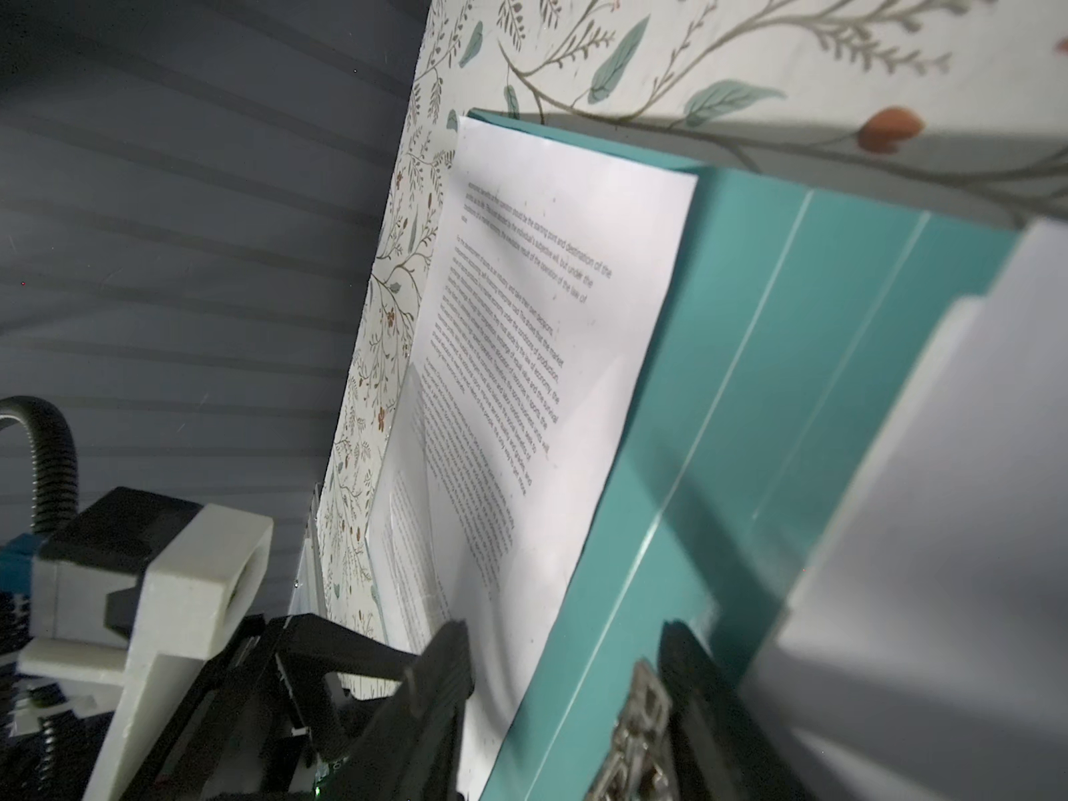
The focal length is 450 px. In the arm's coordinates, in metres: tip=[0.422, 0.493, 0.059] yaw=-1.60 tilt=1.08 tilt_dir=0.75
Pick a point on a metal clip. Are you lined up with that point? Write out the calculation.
Metal clip: at (639, 715)
Where the gripper would land, going straight down: (681, 615)
Gap right in the image ≈ 0.010 m (as if seen from straight overhead; perspective puts the point's pixel left of the landing spot)
Gap up in the image ≈ -0.013 m
Image right, in the arm's axes = (cos(yaw), sin(yaw)) = (cos(-1.60), sin(-1.60)) = (-0.029, -1.000)
Image up, in the arm's axes = (-sin(yaw), cos(yaw)) = (1.000, -0.029)
Move = gap right × image right + gap up × image up = 0.010 × (-0.029, -1.000) + (-0.013) × (1.000, -0.029) = (-0.013, -0.010) m
Target = tip + move = (0.422, 0.493) + (-0.013, -0.010) = (0.409, 0.483) m
Length of the move = √((-0.013)² + (-0.010)²) = 0.016 m
Lined up (within 0.02 m)? 0.016 < 0.02, so yes
